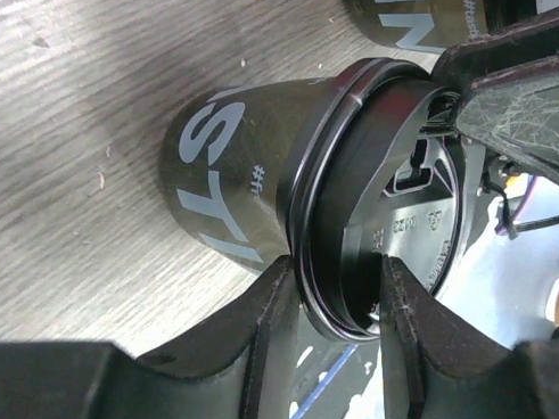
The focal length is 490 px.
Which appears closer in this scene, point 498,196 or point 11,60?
point 11,60

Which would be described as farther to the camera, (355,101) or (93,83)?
(93,83)

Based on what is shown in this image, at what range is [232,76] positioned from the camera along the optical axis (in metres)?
0.214

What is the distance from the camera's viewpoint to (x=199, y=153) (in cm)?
17.5

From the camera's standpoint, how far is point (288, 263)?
0.134 m

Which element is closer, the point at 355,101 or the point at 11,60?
the point at 355,101

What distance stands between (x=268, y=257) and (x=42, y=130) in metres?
0.084

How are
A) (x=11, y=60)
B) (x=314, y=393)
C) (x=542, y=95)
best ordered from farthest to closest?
(x=314, y=393)
(x=11, y=60)
(x=542, y=95)

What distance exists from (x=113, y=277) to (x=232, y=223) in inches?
2.39

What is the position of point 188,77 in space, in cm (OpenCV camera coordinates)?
(-3.5, -5.2, 20.0)

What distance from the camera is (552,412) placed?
0.030m

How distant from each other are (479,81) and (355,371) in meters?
0.251

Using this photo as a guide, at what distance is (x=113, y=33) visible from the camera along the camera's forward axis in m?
0.177

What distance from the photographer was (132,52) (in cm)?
18.3

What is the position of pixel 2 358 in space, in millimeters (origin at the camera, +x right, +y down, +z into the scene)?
(-19, 10, 36)

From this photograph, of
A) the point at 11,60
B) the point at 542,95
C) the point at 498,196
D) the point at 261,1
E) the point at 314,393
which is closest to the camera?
the point at 542,95

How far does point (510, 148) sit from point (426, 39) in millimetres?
117

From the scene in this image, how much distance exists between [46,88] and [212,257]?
9.7 cm

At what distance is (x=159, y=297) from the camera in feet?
0.699

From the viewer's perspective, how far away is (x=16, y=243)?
0.171m

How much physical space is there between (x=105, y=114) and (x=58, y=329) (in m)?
0.078

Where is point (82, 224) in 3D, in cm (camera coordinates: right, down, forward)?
(-6.9, 0.5, 18.4)

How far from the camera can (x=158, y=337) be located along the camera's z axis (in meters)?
0.217
